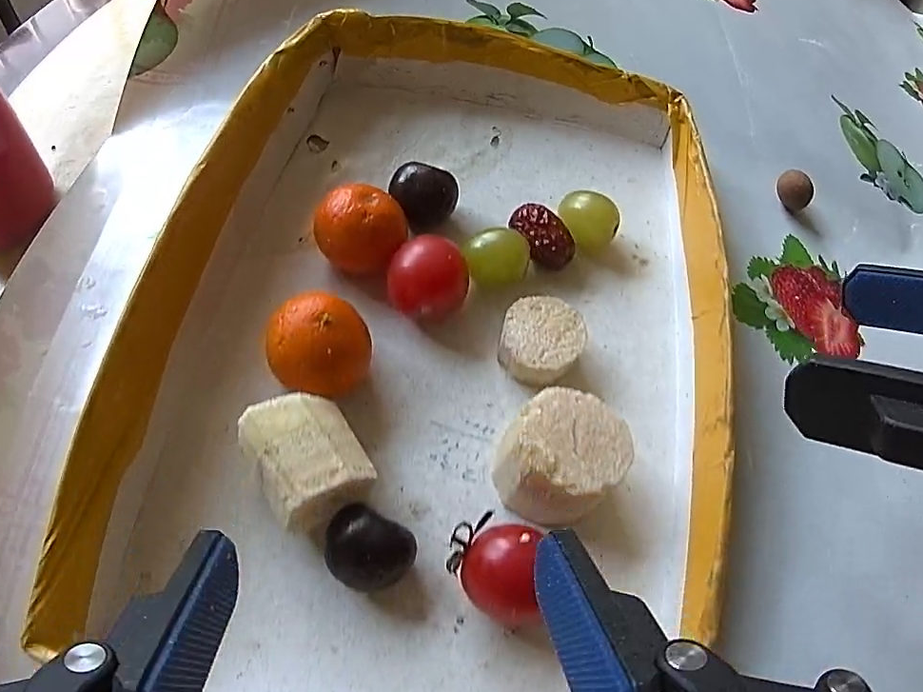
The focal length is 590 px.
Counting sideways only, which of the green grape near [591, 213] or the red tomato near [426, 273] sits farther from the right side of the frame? The red tomato
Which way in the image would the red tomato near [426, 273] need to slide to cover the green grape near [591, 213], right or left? Right
